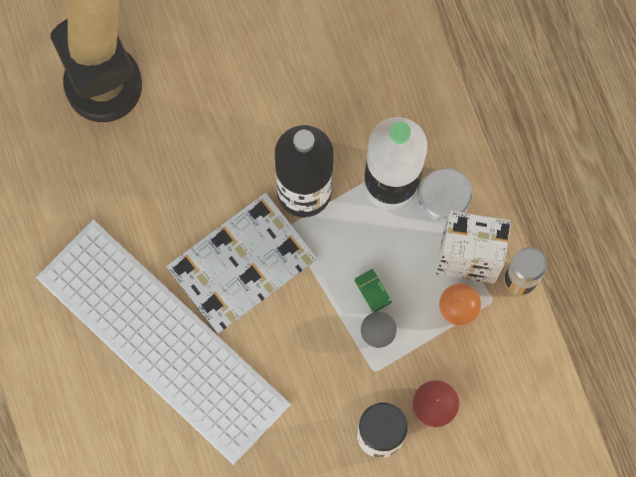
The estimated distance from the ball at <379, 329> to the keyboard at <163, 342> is 0.3 metres.
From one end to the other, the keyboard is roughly 0.4 metres.
